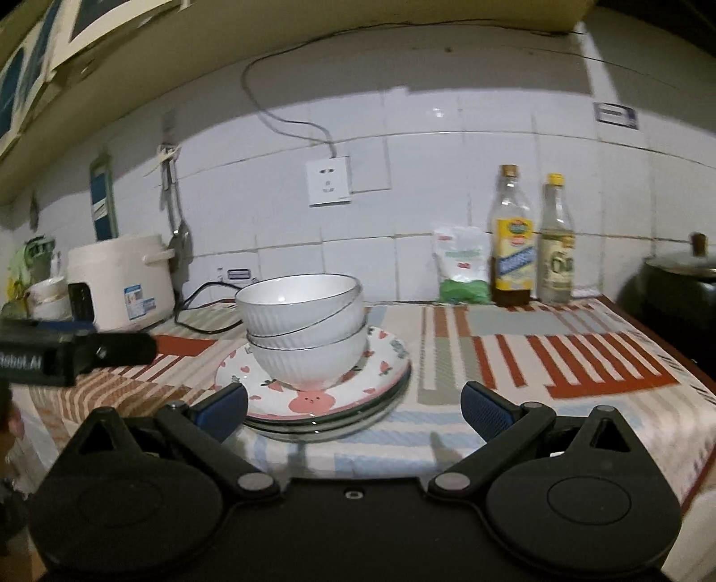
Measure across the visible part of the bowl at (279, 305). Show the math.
Real span ~ 11.0 cm
Edge pixels: (241, 312), (361, 292)
Span in the image = sqrt((361 - 241)**2 + (312 - 292)**2) = 122 px
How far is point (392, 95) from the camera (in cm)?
55.5
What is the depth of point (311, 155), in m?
0.627
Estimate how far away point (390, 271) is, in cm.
67.1
